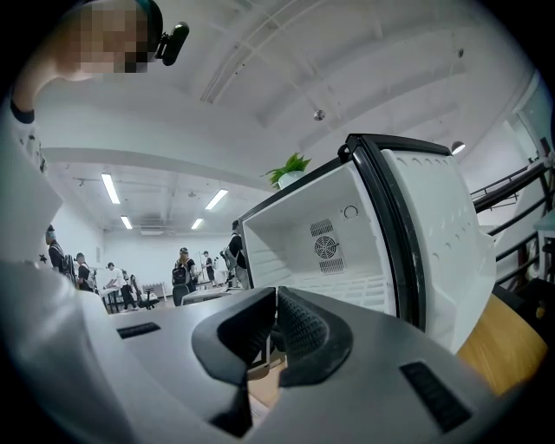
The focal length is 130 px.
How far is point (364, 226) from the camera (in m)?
0.367
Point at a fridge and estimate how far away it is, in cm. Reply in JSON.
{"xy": [378, 230], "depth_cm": 19.0}
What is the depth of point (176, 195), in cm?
297.9
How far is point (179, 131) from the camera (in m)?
1.092
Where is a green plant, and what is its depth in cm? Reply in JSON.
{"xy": [296, 164], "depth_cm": 41.4}
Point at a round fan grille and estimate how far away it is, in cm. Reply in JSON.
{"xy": [324, 247], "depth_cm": 45.0}
